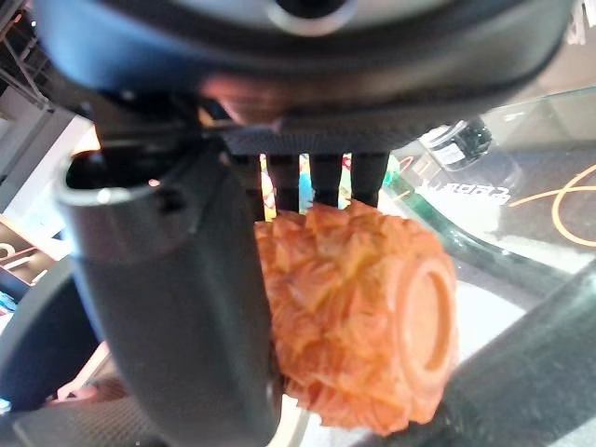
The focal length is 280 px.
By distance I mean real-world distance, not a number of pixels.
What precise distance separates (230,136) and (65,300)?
0.365 feet

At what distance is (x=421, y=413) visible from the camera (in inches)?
4.05

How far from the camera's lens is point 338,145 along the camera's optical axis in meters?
0.074

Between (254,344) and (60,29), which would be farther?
(254,344)

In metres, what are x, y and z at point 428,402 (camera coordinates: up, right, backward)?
(-0.063, 0.049, -0.104)

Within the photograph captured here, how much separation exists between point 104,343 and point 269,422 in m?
0.050

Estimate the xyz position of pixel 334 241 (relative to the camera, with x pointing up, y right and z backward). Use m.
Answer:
(-0.003, 0.014, -0.103)

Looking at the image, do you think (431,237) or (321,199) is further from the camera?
(321,199)

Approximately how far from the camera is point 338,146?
0.075 meters

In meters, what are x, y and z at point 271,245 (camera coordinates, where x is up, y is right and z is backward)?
(-0.005, -0.010, -0.107)

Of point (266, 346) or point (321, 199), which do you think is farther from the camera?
point (321, 199)

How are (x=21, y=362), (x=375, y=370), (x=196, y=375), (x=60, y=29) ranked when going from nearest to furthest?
(x=60, y=29)
(x=196, y=375)
(x=375, y=370)
(x=21, y=362)

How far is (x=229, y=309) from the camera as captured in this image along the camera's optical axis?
62mm

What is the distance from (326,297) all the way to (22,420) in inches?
5.06

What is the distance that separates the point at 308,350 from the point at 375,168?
7.2 cm

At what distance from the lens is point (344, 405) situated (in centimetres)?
9.1

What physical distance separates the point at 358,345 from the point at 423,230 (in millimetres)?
51

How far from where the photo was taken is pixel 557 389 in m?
0.166

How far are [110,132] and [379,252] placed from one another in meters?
0.083

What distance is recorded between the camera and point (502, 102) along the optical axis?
0.053 meters

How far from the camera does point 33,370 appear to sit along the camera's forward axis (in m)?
0.116

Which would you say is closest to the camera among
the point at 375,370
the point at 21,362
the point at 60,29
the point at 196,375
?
the point at 60,29

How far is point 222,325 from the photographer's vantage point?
0.061 m
